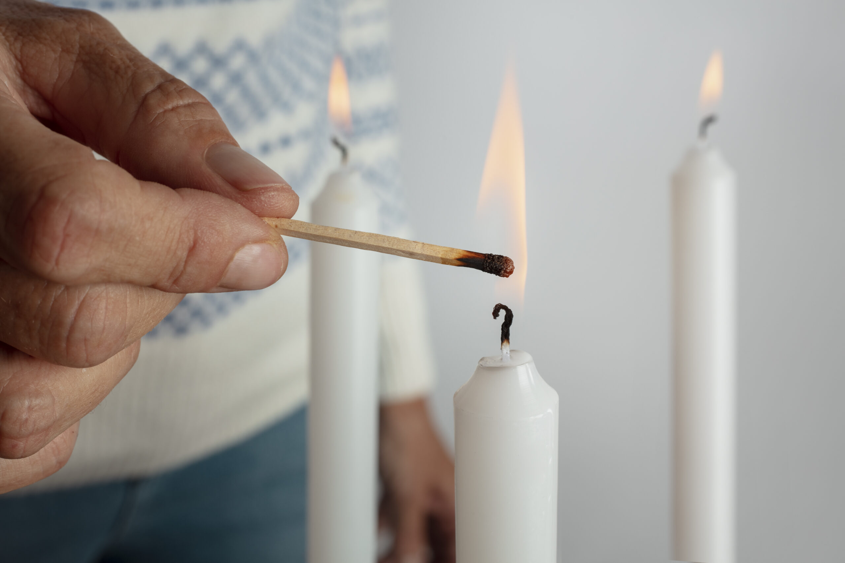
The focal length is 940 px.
Along whichever side is longest, how long is the charred match tip at 489,263 in centimeters? Format: JSON
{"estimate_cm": 1.0}
How far do you reckon the charred match tip at 489,263 is from the candle wick at 504,328 in centimeters? Format: JSON
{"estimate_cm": 1.2}
How broad is the match stick in centimeters? Format: JSON
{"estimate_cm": 0.3}
Checking: how far is the orange flame at 507,190 from my camera right now in centimeters? Format: JSON
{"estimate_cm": 19.7}
What's the real length of the orange flame at 507,190, longest dimension in centimeters? Format: JSON
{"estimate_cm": 5.1}
Tell me how wide the charred match tip at 489,263 is. Measure in centimeters. Format: JSON
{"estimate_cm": 0.3}
Looking at the picture, what's the actual width of the orange flame at 507,190 in centimeters? Format: JSON
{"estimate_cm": 0.9}
